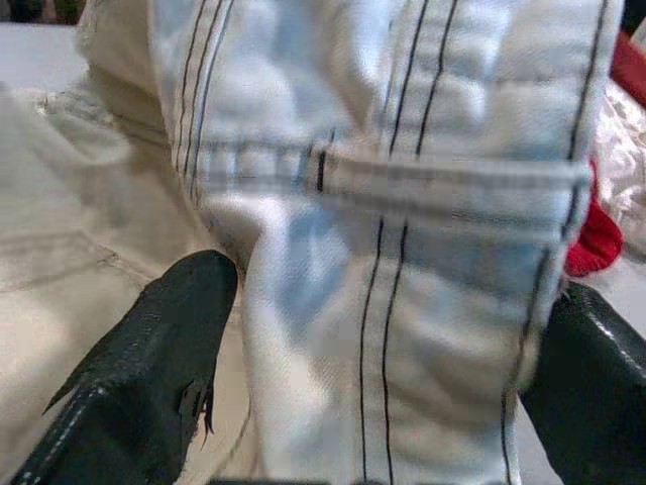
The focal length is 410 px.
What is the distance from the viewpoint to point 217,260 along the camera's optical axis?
0.091m

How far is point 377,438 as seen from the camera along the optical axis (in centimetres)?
8.9

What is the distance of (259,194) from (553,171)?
0.196ft

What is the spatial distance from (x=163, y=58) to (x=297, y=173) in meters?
0.054

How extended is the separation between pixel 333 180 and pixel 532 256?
0.137 feet

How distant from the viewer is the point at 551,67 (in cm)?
7.2

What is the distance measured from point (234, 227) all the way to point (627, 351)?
3.20 inches

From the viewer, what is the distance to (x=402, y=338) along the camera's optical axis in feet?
0.277

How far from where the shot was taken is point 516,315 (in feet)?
0.244

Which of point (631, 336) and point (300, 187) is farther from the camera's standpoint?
point (300, 187)

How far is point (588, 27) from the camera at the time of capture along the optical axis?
0.231 feet

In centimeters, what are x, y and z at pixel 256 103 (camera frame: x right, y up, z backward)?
(-1.6, 3.3, -9.7)

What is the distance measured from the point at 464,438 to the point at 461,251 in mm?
40

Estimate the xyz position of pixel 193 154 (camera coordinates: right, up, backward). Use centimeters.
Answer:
(-3.3, 2.3, -10.5)

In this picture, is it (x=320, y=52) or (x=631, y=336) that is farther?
(x=320, y=52)

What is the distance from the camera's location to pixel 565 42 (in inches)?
2.82

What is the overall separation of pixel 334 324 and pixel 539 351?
4.1 centimetres

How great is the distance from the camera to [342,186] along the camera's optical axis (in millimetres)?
88

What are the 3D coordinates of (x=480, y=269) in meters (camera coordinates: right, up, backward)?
(0.029, -0.004, -0.074)

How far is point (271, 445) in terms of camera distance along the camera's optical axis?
0.278ft
